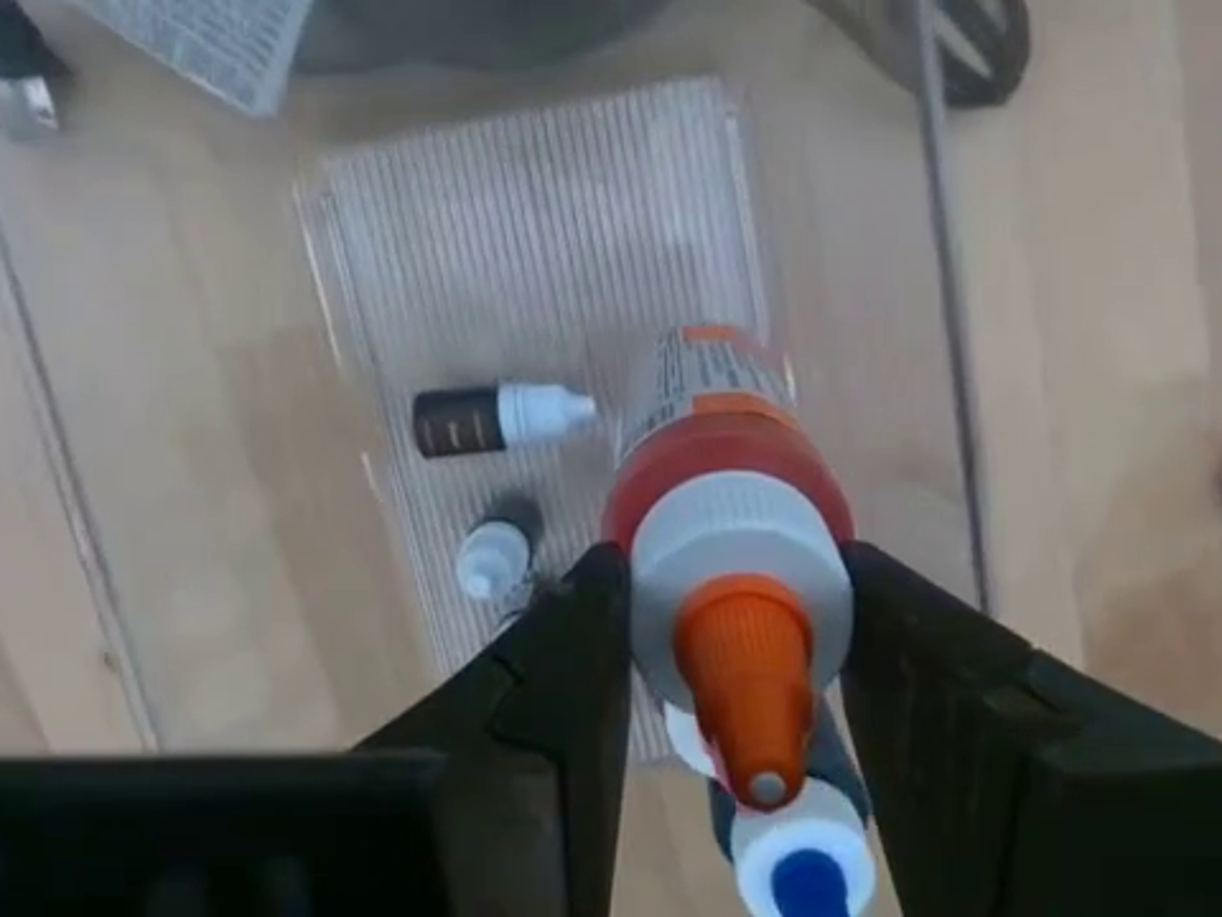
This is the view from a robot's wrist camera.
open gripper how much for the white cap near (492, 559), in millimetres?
18 millimetres
